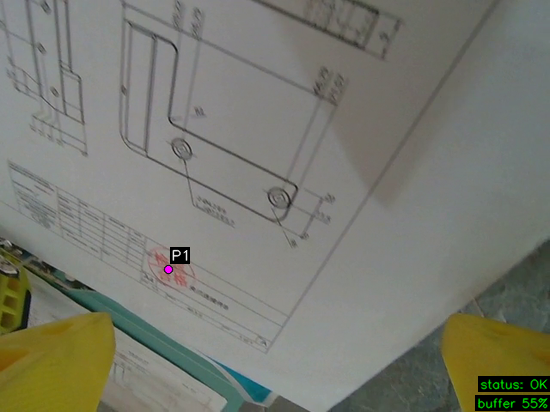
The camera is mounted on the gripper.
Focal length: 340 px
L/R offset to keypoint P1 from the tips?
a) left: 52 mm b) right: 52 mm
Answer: a
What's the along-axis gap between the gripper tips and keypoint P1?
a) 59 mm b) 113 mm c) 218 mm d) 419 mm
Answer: a
